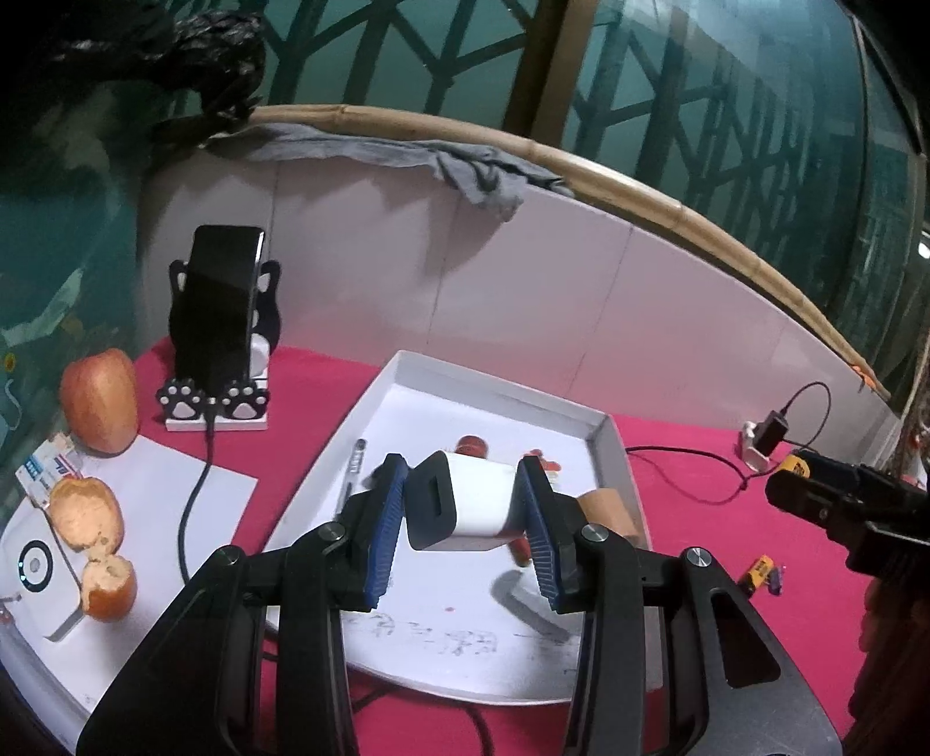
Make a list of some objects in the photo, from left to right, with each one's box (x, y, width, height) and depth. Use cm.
cat paw phone stand: [156, 226, 125, 205]; 26.2 cm
black smartphone: [170, 226, 94, 171]; 25.6 cm
gray cloth: [206, 123, 367, 97]; 30.7 cm
white tray: [266, 352, 395, 352]; 18.6 cm
silver pen: [338, 438, 29, 74]; 27.9 cm

